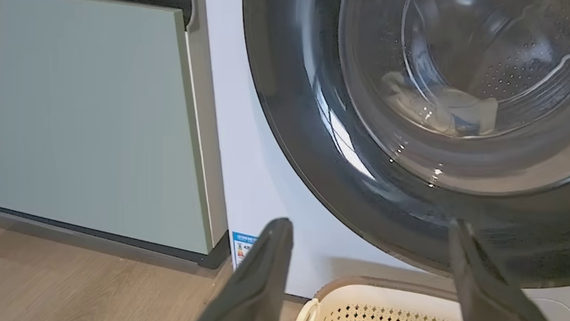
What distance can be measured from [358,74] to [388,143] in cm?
8.5

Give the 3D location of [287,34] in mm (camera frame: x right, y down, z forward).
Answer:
(4, -125, 415)

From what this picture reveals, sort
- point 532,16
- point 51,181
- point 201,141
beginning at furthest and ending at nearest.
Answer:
point 51,181 > point 201,141 > point 532,16

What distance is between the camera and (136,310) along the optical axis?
73.1 cm

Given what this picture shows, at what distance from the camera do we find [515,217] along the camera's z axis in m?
0.408

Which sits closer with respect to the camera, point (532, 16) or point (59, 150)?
point (532, 16)

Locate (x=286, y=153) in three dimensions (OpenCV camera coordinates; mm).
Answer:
(3, -8, 481)

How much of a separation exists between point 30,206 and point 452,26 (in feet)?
2.426

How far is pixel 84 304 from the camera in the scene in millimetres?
752

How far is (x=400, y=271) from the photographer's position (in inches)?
22.31

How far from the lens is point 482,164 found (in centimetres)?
42.3

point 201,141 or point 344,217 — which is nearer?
point 344,217

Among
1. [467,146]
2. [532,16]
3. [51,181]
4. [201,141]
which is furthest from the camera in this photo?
[51,181]

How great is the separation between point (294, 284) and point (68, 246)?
481mm

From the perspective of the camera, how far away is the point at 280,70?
433mm

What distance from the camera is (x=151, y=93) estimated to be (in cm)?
55.2

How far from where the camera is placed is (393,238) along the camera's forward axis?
466mm

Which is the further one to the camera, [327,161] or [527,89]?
[327,161]

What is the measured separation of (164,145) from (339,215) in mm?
261

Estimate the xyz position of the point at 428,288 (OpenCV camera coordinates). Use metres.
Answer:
(0.195, 0.177, 0.530)

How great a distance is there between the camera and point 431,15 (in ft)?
1.283

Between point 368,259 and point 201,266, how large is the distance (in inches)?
13.66

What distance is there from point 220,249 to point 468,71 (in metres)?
0.508
